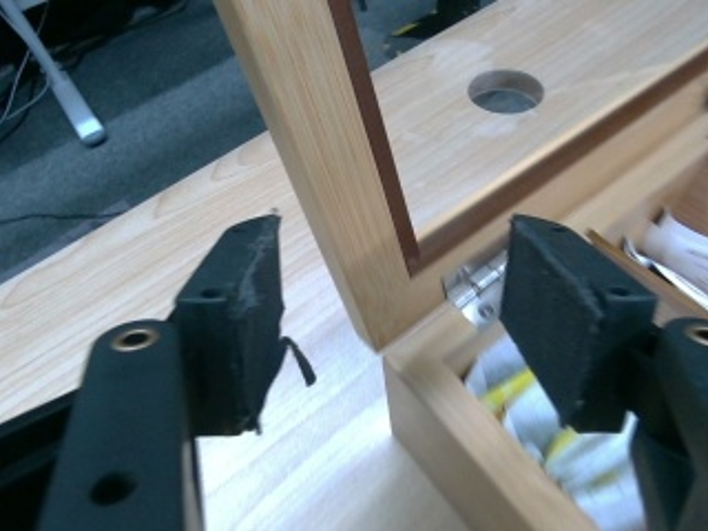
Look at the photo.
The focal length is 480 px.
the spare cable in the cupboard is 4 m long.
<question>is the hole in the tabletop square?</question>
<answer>no, it's round</answer>
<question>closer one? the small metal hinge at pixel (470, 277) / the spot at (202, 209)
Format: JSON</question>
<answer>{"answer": "small metal hinge at pixel (470, 277)"}</answer>
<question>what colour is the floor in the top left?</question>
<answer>dark bluish grey</answer>
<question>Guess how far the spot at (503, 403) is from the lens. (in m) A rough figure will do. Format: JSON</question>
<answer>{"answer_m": 0.15}</answer>
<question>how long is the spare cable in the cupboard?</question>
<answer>4 m</answer>
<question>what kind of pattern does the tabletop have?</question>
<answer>it has a light wood grain pattern with streaky lines.</answer>
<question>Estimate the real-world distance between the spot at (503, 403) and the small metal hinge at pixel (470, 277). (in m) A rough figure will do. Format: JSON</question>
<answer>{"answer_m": 0.04}</answer>
